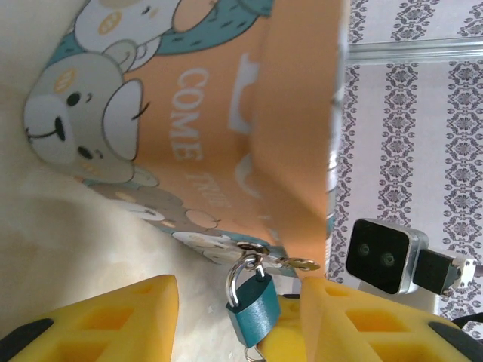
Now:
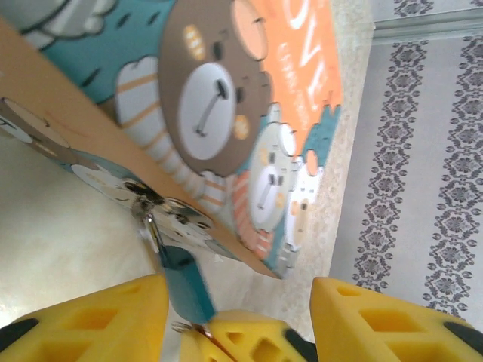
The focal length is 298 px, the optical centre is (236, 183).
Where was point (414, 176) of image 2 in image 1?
[357, 181]
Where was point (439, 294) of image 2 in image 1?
hidden
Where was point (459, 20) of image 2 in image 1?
[383, 51]
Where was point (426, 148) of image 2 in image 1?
[365, 157]
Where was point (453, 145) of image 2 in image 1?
[386, 155]
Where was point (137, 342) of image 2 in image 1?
on the gripper
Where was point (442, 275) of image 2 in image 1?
hidden
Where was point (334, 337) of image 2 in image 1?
on the gripper
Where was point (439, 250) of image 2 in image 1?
hidden
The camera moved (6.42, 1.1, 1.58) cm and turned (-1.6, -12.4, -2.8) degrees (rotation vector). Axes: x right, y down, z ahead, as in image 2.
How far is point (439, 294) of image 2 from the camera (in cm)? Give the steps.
Same point in image 1: hidden, so can't triangulate
Estimated depth ≈ 56.3 cm
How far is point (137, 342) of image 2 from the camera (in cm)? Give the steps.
Same point in image 1: it moves with the camera, so can't triangulate
Estimated depth ≈ 6.8 cm
